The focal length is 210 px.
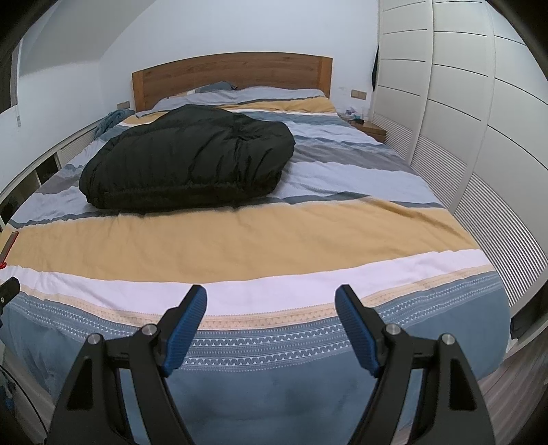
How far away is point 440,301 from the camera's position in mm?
241

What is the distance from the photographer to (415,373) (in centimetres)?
16.4

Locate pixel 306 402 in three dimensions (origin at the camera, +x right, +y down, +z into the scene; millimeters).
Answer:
(35, 175, 157)

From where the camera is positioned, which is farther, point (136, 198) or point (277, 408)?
point (136, 198)

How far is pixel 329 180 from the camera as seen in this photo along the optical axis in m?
0.492

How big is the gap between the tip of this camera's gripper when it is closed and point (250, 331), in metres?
0.125

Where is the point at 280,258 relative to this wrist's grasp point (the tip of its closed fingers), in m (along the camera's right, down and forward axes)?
(0.012, 0.006, 0.180)

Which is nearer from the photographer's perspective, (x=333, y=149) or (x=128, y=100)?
(x=333, y=149)

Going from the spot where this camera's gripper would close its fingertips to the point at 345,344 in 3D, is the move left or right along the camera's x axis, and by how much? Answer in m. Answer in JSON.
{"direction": "right", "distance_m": 0.085}

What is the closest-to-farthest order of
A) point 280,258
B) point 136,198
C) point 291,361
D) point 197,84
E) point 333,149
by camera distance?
point 291,361
point 280,258
point 136,198
point 333,149
point 197,84

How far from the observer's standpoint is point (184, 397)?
0.152 m

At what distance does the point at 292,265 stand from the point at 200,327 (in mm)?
153

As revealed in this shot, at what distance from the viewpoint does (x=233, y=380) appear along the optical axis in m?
0.175

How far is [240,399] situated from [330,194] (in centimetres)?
41.3

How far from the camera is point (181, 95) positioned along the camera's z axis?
4.633 feet

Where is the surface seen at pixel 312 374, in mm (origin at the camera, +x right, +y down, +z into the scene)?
(43, 154, 182)

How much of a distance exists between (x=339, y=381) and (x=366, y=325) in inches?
6.32

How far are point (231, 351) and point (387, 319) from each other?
20.0cm

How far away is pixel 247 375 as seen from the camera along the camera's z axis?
0.594 ft

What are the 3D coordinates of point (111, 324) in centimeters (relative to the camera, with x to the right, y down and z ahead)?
(-21.4, 12.7, 19.9)

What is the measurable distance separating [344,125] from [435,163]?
2.296 feet

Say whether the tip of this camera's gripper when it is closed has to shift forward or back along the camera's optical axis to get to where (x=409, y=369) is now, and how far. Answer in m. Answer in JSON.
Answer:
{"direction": "back", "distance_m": 0.082}

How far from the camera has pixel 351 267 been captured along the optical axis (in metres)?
0.295

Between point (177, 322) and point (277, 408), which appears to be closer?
point (177, 322)

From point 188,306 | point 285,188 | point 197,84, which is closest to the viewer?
point 188,306

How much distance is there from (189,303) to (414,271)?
344 millimetres

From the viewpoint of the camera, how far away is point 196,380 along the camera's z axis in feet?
0.558
